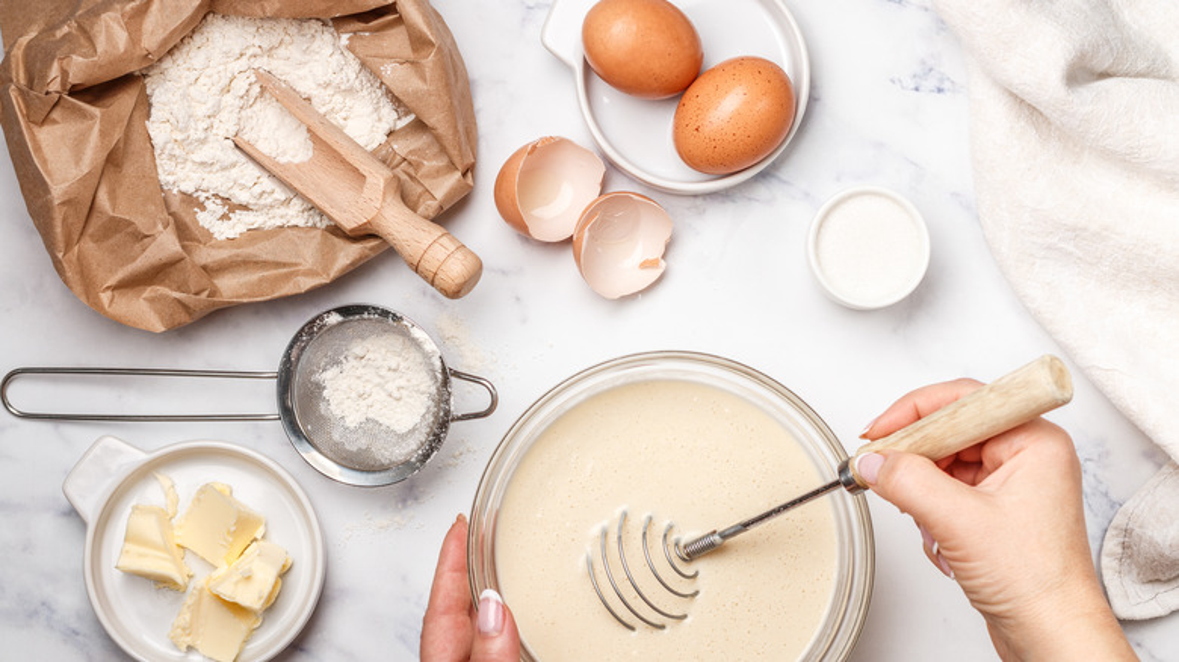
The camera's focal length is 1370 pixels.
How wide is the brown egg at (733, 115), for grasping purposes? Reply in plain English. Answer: 1.8 in or so.
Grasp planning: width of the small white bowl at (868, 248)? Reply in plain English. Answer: 2.2 in, roughly.
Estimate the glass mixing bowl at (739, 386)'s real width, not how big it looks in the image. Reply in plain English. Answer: I'd put it at 6.2 in.
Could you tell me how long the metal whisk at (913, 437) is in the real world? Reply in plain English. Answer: It measures roughly 7.1 in.
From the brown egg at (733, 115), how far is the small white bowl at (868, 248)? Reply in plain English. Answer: About 3.6 in.
